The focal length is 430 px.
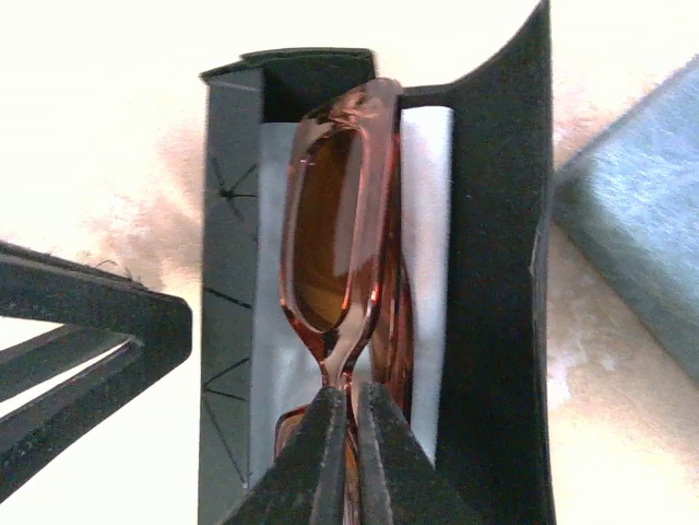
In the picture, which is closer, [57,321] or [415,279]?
[57,321]

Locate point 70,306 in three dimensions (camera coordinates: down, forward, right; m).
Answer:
(0.009, 0.085, -0.056)

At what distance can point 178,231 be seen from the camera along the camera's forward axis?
145mm

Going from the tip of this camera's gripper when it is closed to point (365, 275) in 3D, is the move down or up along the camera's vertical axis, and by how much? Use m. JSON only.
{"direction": "up", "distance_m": 0.030}

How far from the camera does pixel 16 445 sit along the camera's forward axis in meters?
0.080

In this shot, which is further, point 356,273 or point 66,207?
point 66,207

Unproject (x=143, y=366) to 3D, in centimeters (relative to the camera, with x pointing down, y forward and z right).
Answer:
(2.6, 10.2, -5.0)

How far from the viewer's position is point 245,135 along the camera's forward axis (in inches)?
4.43

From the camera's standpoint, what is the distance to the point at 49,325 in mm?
149

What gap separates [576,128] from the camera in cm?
13.2

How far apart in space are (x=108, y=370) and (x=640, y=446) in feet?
0.486

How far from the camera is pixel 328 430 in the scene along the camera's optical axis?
7.2 centimetres

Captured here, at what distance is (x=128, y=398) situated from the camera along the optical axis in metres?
0.100

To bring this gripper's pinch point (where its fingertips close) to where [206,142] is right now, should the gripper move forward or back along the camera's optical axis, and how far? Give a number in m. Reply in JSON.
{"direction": "forward", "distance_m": 0.020}

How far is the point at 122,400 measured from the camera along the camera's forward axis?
9.9cm

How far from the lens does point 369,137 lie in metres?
0.099

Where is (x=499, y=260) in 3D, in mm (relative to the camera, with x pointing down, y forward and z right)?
(0, 90, 31)

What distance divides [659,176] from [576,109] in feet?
0.148

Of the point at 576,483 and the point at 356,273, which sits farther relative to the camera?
the point at 576,483

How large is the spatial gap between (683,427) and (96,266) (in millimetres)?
194

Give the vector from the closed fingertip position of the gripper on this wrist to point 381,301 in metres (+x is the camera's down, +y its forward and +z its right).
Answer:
(-0.024, 0.002, 0.007)

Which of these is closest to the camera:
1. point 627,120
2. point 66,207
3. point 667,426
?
point 627,120

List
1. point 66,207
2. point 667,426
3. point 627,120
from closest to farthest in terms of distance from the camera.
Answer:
point 627,120, point 667,426, point 66,207

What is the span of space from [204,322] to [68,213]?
78 millimetres

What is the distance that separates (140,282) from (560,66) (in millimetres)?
155

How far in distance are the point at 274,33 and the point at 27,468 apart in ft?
0.450

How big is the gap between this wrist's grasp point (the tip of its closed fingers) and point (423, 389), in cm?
2.0
